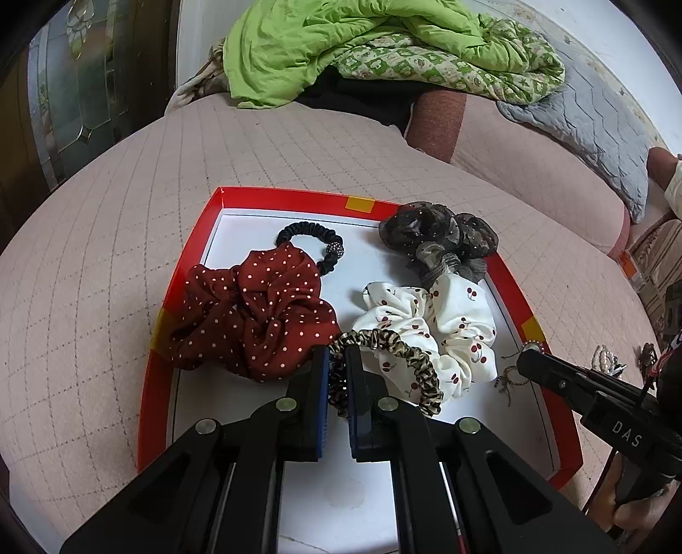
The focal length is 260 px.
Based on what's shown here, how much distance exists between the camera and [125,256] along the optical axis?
16.4 centimetres

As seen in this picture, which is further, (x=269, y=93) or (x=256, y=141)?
(x=269, y=93)

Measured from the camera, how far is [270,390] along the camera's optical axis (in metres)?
0.127

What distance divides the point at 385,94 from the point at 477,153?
23.6cm

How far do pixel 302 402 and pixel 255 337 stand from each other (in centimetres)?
4.9

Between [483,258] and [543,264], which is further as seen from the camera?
[543,264]

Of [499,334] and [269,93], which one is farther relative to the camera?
[269,93]

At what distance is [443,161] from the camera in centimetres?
46.6

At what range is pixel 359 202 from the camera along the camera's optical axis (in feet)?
0.733

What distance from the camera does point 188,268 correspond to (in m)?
0.147

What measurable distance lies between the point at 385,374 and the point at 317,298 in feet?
0.176

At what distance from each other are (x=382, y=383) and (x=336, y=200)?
0.170 meters

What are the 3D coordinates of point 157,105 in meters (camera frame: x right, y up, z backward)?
(-0.644, 0.637, -0.596)

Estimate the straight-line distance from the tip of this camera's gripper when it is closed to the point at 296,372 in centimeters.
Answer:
2.5

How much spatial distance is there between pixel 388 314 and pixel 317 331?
4.1 cm

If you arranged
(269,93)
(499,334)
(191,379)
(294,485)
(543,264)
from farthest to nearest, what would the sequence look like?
(269,93)
(543,264)
(499,334)
(191,379)
(294,485)

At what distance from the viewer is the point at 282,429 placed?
2.66 inches

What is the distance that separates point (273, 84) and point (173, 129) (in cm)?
20.8

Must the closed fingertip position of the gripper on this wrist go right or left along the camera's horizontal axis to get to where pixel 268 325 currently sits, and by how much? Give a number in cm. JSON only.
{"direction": "left", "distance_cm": 3.4}

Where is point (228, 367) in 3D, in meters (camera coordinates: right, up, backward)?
(-0.052, -0.039, -0.110)

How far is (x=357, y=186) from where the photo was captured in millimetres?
294

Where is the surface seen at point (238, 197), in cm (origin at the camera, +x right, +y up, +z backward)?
(-8.5, 7.5, -20.3)

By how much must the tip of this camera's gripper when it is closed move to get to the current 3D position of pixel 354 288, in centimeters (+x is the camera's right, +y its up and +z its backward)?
(1.1, 3.2, -5.5)

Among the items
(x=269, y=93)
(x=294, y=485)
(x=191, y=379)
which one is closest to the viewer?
(x=294, y=485)

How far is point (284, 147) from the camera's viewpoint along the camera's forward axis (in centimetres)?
33.2

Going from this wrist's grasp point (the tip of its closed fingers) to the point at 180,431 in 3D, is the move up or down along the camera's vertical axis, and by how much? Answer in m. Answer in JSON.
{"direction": "down", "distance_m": 0.040}

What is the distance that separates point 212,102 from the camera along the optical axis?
42.9 centimetres
